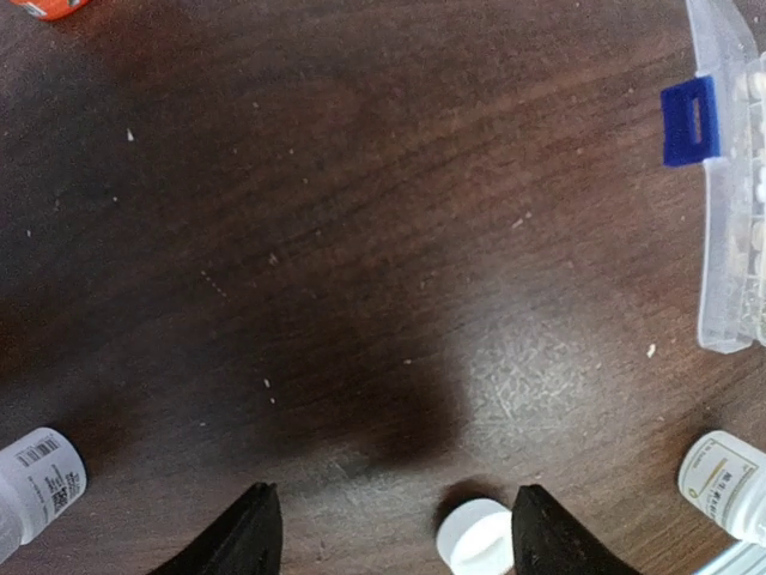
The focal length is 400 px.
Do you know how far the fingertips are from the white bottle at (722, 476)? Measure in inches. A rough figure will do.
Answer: 5 in.
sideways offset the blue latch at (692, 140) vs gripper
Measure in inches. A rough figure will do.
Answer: Estimate: 3 in to the right.
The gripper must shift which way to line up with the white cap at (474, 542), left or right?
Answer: Easy: right.
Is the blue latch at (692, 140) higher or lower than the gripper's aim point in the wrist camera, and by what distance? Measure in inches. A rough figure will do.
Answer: 4 in up in the wrist view.
